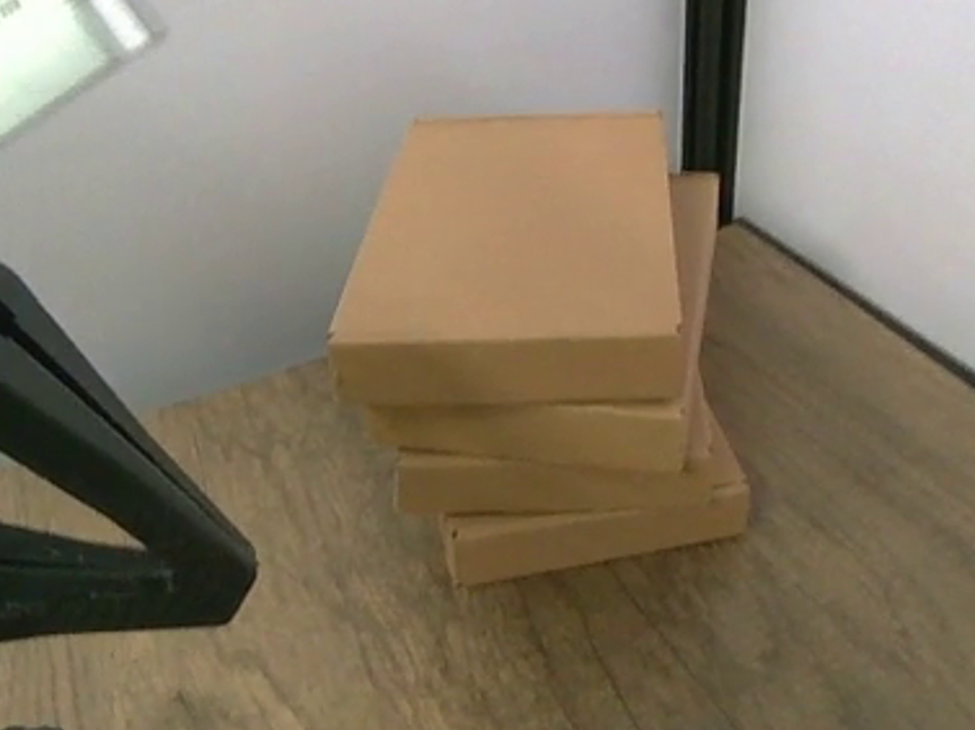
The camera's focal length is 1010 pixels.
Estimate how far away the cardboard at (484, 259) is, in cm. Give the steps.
Actual size ≈ 13.0 cm
Opposite edges: (356, 262), (674, 256)
Size in the image = √((674 - 356)² + (262 - 256)²) = 318 px
Distance from the camera = focal length × actual size / size in the image = 1010 × 13.0 / 318 = 41.3 cm
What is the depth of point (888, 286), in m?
0.61
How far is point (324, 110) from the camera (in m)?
0.59
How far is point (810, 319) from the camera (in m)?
0.60
